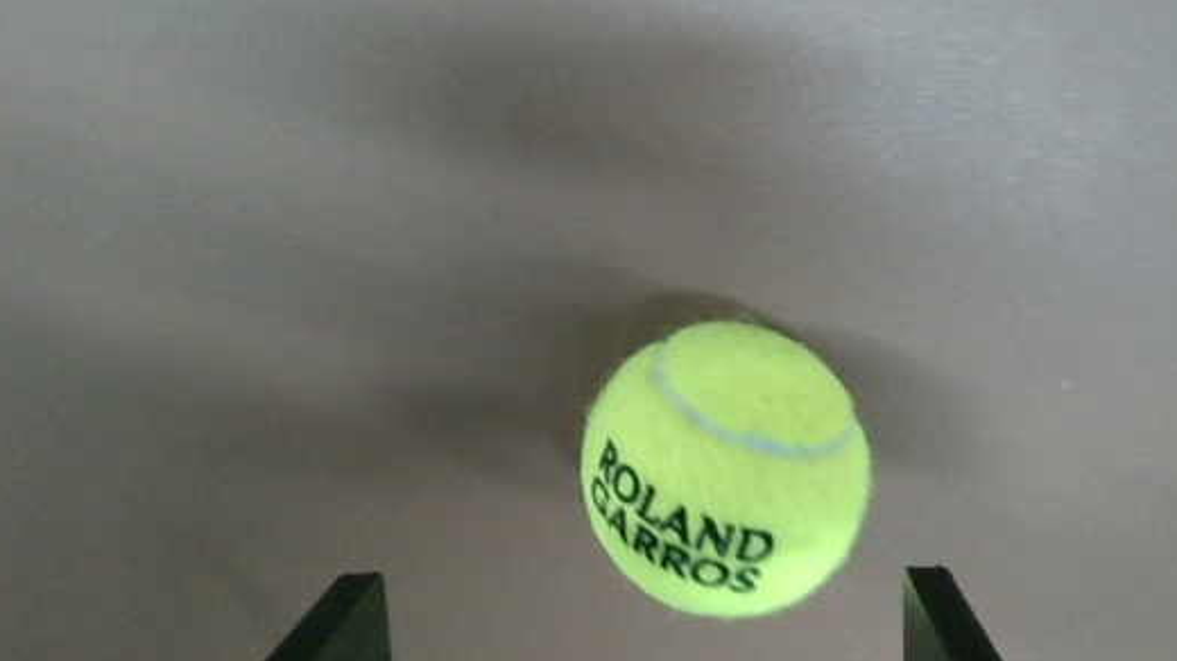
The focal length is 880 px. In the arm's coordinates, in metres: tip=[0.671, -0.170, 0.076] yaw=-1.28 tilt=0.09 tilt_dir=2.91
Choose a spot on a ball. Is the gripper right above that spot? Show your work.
Ball: pixel (727, 453)
Where the gripper would land: (656, 536)
Error right in the image ~ 0.015 m
Error up in the image ~ 0.018 m
Image right, in the arm's axes = (cos(yaw), sin(yaw)) = (cos(-1.28), sin(-1.28)) = (0.287, -0.958)
Image up, in the arm's axes = (-sin(yaw), cos(yaw)) = (0.958, 0.287)
Move = error right * image right + error up * image up = 0.015 * (0.287, -0.958) + 0.018 * (0.958, 0.287) = (0.022, -0.009) m
New position = tip + move = (0.671, -0.170) + (0.022, -0.009) = (0.693, -0.179) m
Length of the move = sqrt(0.022**2 + (-0.009)**2) = 0.024 m
Lined up (within 0.02 m)? 0.024 >= 0.02, so no
